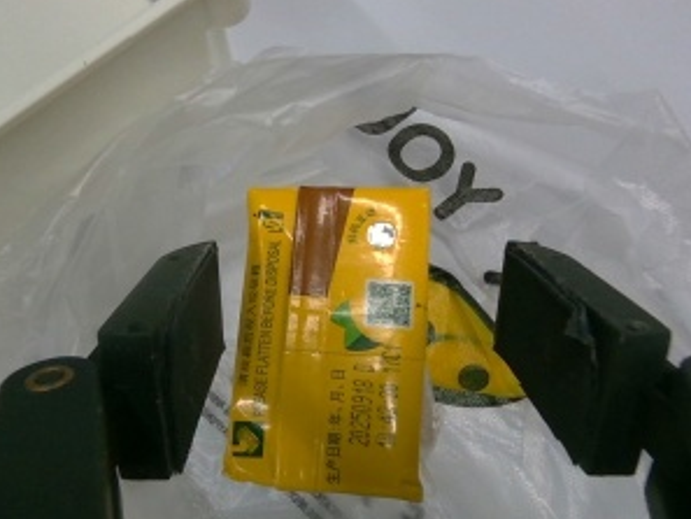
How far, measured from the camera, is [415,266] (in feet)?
0.351

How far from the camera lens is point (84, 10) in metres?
0.247

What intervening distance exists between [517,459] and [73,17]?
0.941 ft

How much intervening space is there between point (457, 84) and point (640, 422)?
0.389 ft

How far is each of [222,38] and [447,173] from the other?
0.344ft

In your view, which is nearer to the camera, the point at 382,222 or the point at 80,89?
the point at 382,222

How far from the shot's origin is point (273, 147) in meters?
0.155

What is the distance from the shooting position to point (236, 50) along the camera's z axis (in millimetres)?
244

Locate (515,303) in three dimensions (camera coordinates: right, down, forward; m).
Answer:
(0.032, 0.009, 0.098)

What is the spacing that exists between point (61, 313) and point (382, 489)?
15.0 cm

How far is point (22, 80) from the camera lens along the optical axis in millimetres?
239

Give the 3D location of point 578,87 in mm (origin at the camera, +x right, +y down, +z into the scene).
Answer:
(106, -79, 234)

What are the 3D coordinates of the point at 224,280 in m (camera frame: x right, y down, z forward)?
(-0.051, 0.009, 0.212)

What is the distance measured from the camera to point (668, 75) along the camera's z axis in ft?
0.766

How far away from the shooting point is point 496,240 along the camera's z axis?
213 mm

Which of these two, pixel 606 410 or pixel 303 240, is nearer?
pixel 606 410

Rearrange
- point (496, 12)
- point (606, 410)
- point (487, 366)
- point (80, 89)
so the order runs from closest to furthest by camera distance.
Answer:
point (606, 410)
point (80, 89)
point (487, 366)
point (496, 12)

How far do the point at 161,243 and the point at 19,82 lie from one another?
117mm

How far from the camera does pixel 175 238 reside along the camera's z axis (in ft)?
0.701

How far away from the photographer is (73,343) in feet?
0.636

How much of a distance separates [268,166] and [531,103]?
0.109 m

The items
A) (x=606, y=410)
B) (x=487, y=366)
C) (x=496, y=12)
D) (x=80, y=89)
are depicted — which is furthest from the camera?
(x=496, y=12)

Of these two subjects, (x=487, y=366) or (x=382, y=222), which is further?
(x=487, y=366)
